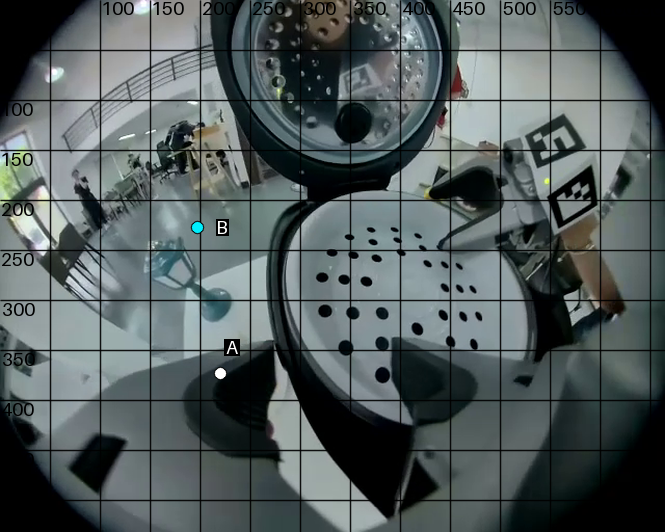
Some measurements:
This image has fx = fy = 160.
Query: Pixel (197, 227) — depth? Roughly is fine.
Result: 55 in
